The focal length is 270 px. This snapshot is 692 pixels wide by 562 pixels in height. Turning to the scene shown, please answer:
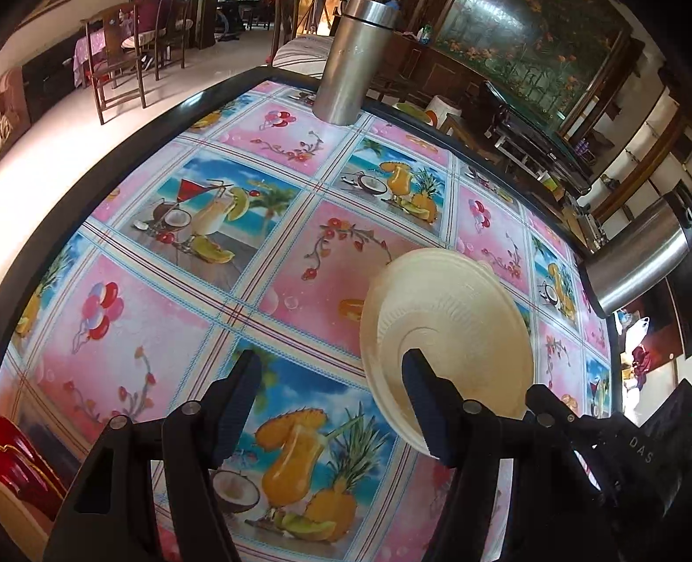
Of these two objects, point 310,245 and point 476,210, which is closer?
point 310,245

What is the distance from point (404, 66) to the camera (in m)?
2.005

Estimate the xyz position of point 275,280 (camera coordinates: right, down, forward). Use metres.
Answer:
(-0.050, -0.001, 0.189)

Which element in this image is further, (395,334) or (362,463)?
(395,334)

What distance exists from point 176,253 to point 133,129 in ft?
6.333

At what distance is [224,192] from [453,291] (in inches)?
8.31

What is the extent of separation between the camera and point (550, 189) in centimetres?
156.8

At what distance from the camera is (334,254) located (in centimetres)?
21.5

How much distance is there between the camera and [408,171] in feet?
1.012

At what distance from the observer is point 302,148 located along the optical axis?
10.73 inches

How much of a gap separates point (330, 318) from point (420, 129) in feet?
1.199

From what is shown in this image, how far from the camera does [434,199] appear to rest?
295 mm

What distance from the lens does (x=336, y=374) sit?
0.557 ft

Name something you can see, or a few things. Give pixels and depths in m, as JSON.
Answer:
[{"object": "stacked plates", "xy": [445, 337], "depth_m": 0.207}, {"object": "bench", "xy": [304, 56], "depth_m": 0.855}]

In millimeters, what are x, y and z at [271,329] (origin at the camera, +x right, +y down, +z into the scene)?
(-49, 32, 172)

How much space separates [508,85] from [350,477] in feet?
10.935

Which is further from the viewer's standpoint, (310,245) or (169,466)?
(310,245)

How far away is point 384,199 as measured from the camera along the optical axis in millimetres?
267
